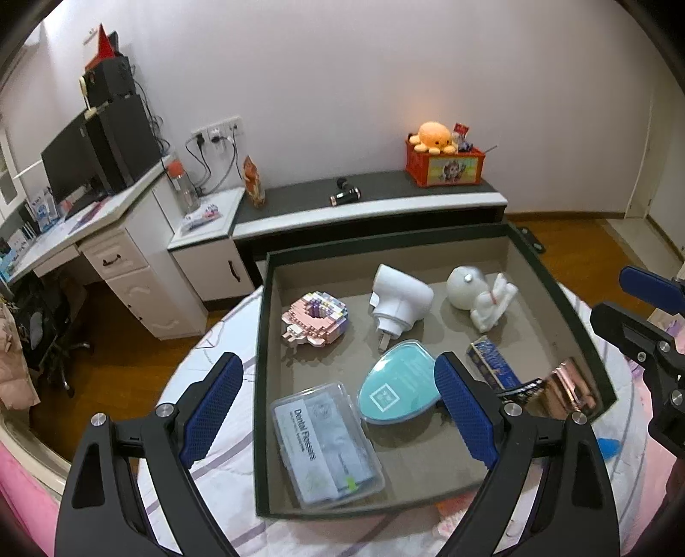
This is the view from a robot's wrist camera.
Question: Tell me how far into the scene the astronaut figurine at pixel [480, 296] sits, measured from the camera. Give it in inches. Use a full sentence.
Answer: The astronaut figurine at pixel [480, 296] lies at roughly 8.5 inches from the camera.

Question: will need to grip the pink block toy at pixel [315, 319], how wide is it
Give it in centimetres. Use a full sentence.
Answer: To grasp the pink block toy at pixel [315, 319], the gripper must open about 6.3 centimetres.

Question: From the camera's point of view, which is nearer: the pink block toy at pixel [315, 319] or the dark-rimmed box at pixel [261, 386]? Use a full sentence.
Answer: Weighing the pink block toy at pixel [315, 319] against the dark-rimmed box at pixel [261, 386] for camera distance, the nearer is the dark-rimmed box.

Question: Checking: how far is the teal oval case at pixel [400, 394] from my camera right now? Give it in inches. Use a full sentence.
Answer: From the viewpoint of this photo, the teal oval case at pixel [400, 394] is 6.7 inches away.

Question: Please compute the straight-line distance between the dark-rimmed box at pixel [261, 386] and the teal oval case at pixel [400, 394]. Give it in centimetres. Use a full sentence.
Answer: distance from the dark-rimmed box at pixel [261, 386] to the teal oval case at pixel [400, 394] is roughly 10.0 centimetres

